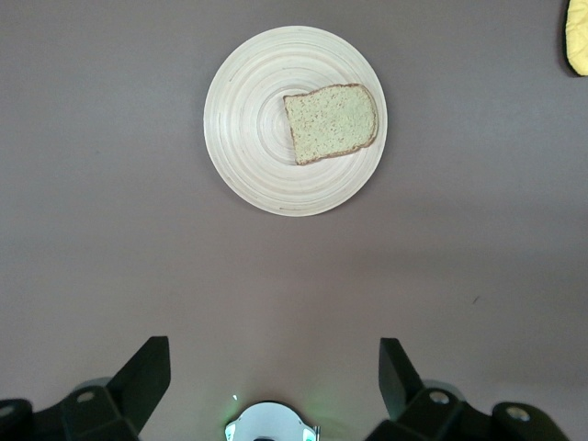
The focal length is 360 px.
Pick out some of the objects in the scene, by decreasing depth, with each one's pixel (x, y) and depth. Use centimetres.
1. white round plate: [248, 141]; 61.7 cm
2. bread slice: [333, 120]; 58.2 cm

